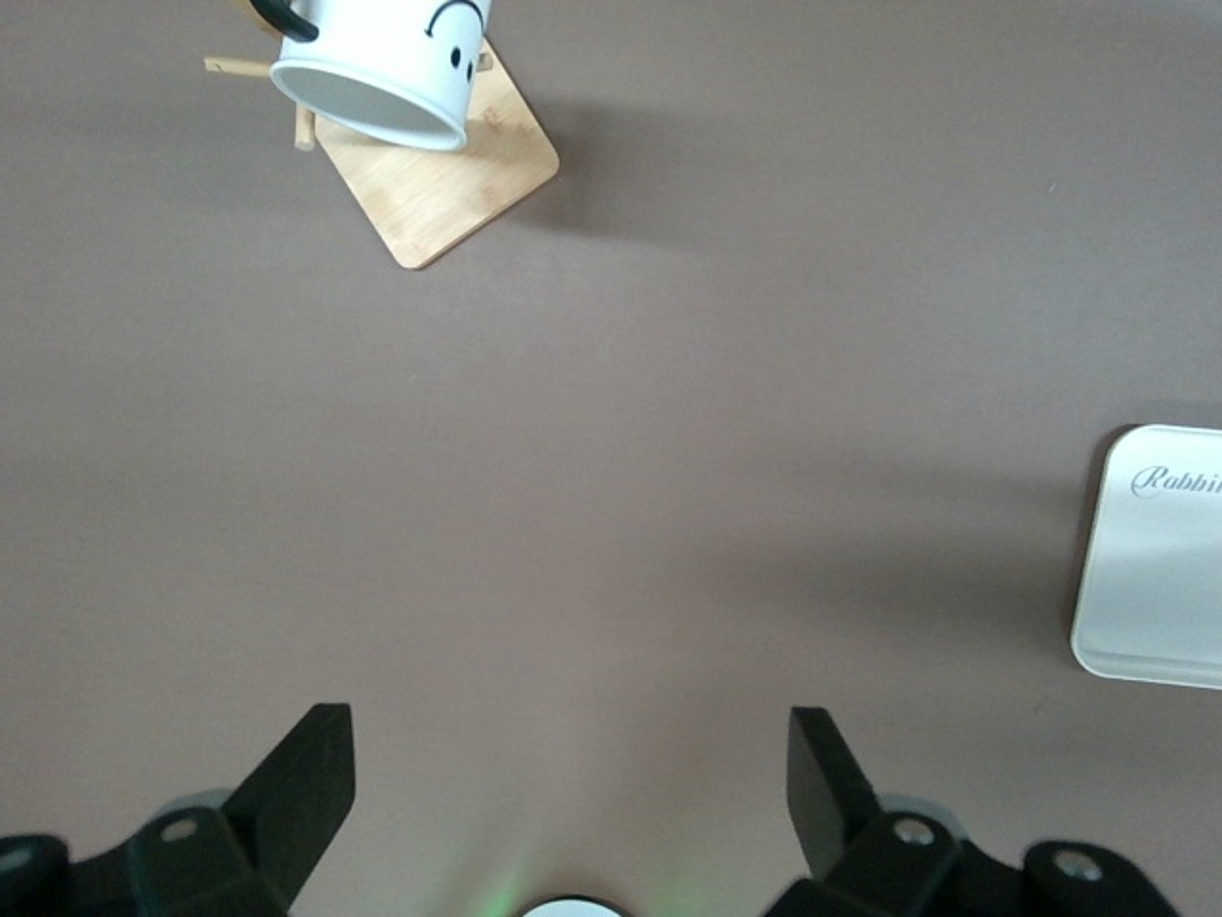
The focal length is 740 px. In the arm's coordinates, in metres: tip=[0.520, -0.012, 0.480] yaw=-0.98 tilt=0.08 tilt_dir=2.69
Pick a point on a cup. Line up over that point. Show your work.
Cup: at (384, 67)
Spot straight below the gripper: (646, 465)
Error right in the image: about -0.103 m
Error up in the image: about 0.217 m
Image right, in the arm's axes = (cos(yaw), sin(yaw)) = (cos(-0.98), sin(-0.98)) = (0.557, -0.830)
Image up, in the arm's axes = (-sin(yaw), cos(yaw)) = (0.830, 0.557)
Move = error right * image right + error up * image up = -0.103 * (0.557, -0.830) + 0.217 * (0.830, 0.557) = (0.123, 0.206) m
New position = tip + move = (0.520, -0.012) + (0.123, 0.206) = (0.643, 0.194) m
Length of the move = sqrt(0.123^2 + 0.206^2) = 0.240 m
Lined up before moving (within 0.02 m)? 0.240 >= 0.02, so no
